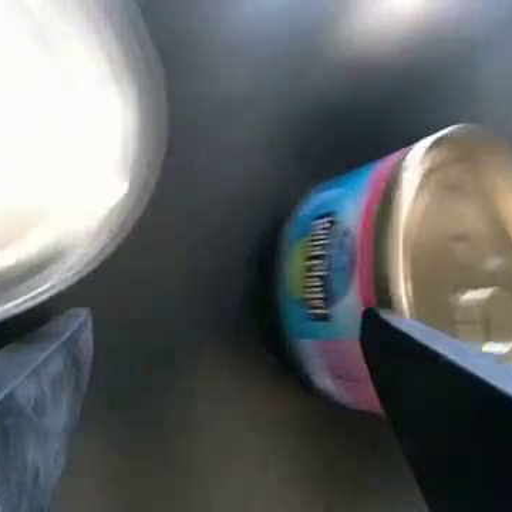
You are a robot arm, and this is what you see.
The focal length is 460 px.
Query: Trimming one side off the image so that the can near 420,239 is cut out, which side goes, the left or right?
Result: right
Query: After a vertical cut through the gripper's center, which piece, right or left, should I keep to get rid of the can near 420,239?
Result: left
